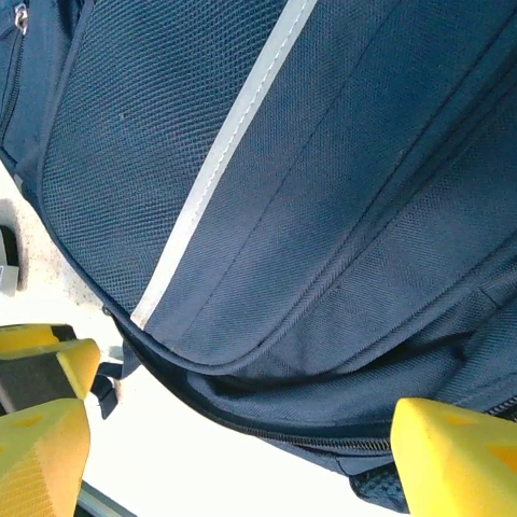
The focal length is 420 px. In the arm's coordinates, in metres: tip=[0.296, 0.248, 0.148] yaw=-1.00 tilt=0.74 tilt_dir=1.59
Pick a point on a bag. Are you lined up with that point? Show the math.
Bag: at (311, 198)
Where the gripper would land, going straight down: (370, 338)
Gap right in the picture ≈ -0.015 m
Gap up in the picture ≈ 0.051 m
Picture right, in the arm's axes = (cos(yaw), sin(yaw)) = (cos(-1.00), sin(-1.00)) = (0.540, -0.841)
Picture up, in the arm's axes = (-sin(yaw), cos(yaw)) = (0.841, 0.540)
Move = gap right × picture right + gap up × picture up = -0.015 × (0.540, -0.841) + 0.051 × (0.841, 0.540) = (0.035, 0.040) m
Goal = tip + move = (0.296, 0.248) + (0.035, 0.040) = (0.331, 0.288) m
Distance to move = √(0.035² + 0.040²) = 0.053 m
Lined up (within 0.02 m)? 0.053 ≥ 0.02, so no
